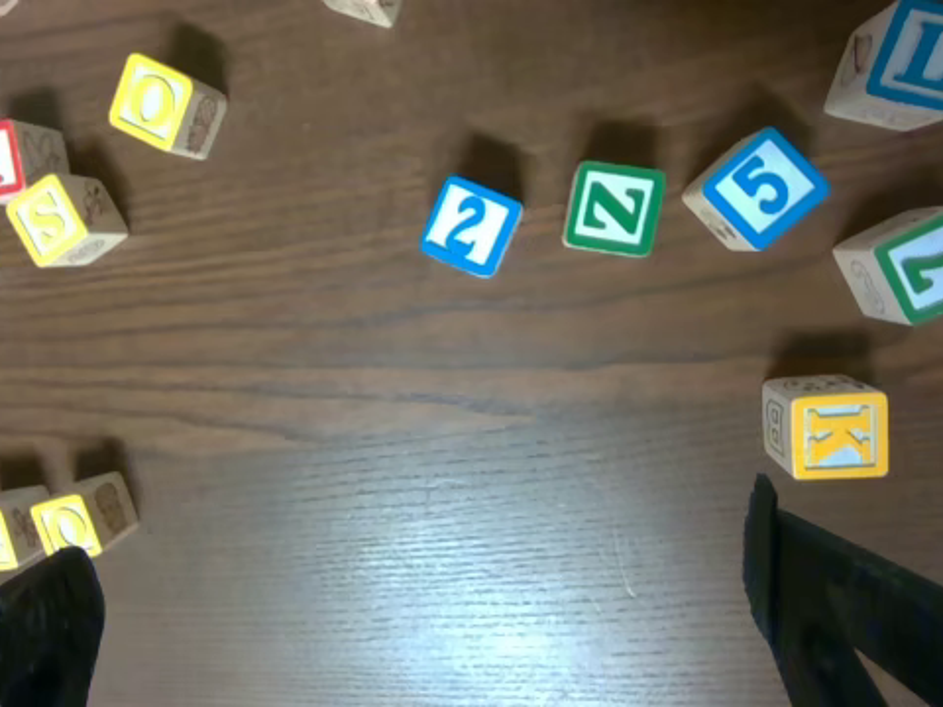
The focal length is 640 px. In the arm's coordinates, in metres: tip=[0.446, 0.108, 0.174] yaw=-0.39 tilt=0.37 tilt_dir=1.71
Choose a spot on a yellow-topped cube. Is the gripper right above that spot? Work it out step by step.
Yellow-topped cube: pixel (828, 435)
Going straight down, the gripper lands at: (490, 387)
Gap right in the image ≈ 0.120 m
Gap up in the image ≈ -0.008 m
Image right, in the arm's axes = (cos(yaw), sin(yaw)) = (cos(-0.39), sin(-0.39)) = (0.925, -0.380)
Image up, in the arm's axes = (-sin(yaw), cos(yaw)) = (0.380, 0.925)
Move = gap right · image right + gap up · image up = 0.120 · (0.925, -0.380) + (-0.008) · (0.380, 0.925) = (0.108, -0.053) m
Goal = tip + move = (0.446, 0.108) + (0.108, -0.053) = (0.554, 0.055) m
Length of the move = √(0.108² + (-0.053)²) = 0.120 m
Lined up (within 0.02 m)? 0.120 ≥ 0.02, so no
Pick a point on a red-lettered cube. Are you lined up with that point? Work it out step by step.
Red-lettered cube: pixel (10, 150)
Going straight down, the gripper lands at: (490, 387)
Gap right in the image ≈ -0.198 m
Gap up in the image ≈ 0.099 m
Image right, in the arm's axes = (cos(yaw), sin(yaw)) = (cos(-0.39), sin(-0.39)) = (0.925, -0.380)
Image up, in the arm's axes = (-sin(yaw), cos(yaw)) = (0.380, 0.925)
Move = gap right · image right + gap up · image up = -0.198 · (0.925, -0.380) + 0.099 · (0.380, 0.925) = (-0.146, 0.167) m
Goal = tip + move = (0.446, 0.108) + (-0.146, 0.167) = (0.300, 0.275) m
Length of the move = √((-0.146)² + 0.167²) = 0.222 m
Lined up (within 0.02 m)? 0.222 ≥ 0.02, so no
